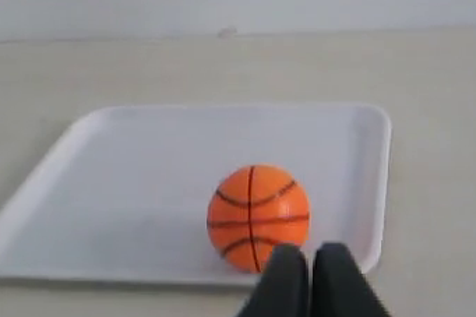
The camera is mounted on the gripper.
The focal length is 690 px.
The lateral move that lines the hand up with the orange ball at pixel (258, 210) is 0.028 meters to the left.
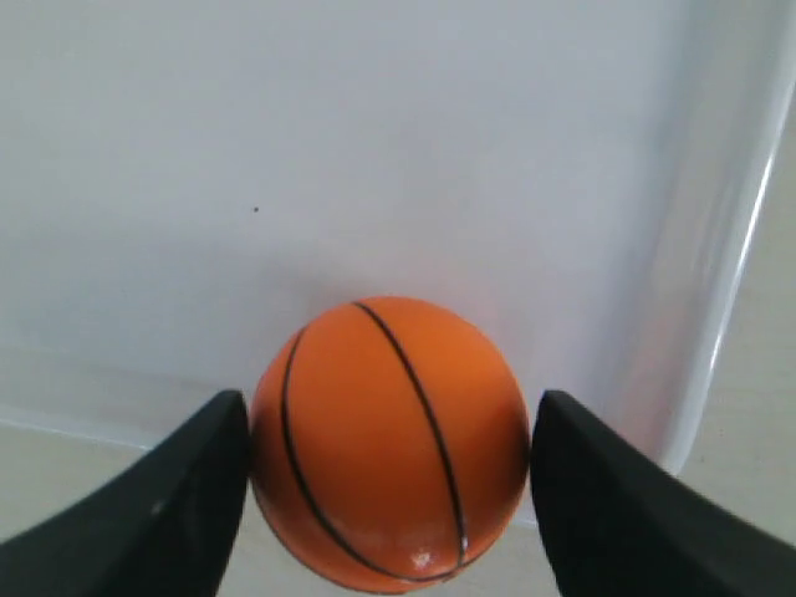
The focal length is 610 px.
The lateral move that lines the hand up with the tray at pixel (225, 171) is 0.042 meters to the left.
